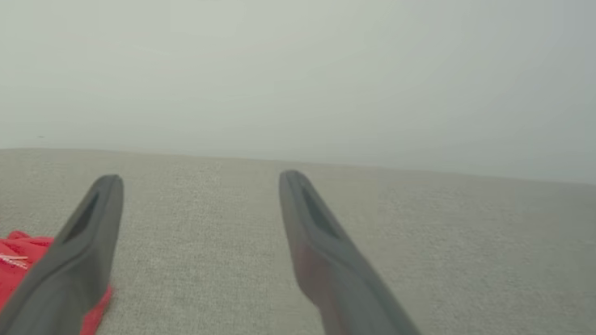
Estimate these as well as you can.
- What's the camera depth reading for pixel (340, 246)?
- About 0.081 metres.
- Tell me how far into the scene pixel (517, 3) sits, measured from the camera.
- I'd estimate 0.585 metres.
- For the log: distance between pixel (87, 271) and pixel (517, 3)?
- 0.658 metres or so.
